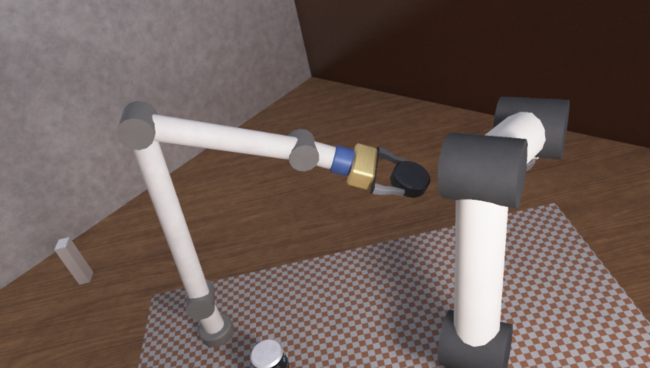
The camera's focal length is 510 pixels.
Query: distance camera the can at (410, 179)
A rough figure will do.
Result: About 112 centimetres.
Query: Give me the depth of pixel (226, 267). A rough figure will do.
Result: About 289 centimetres.
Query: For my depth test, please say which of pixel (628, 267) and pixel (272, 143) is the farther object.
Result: Pixel (628, 267).
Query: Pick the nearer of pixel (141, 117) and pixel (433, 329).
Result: Pixel (141, 117).
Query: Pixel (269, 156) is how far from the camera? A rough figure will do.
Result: About 108 centimetres.
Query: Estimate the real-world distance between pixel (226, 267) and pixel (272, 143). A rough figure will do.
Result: About 196 centimetres.
